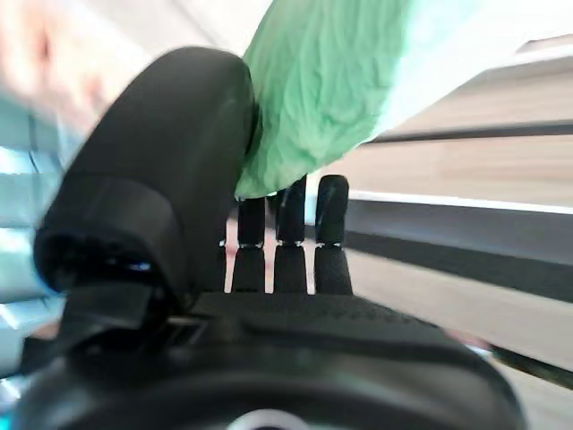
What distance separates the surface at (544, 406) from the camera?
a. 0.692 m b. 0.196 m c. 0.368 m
b.

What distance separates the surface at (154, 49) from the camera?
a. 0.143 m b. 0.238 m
b.

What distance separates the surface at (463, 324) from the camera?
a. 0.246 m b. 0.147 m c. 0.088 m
a.

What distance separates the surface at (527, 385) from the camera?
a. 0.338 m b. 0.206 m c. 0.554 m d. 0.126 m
b.

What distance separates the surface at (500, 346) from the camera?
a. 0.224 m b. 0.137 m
a.

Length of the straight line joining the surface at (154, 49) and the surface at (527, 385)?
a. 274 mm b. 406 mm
b.

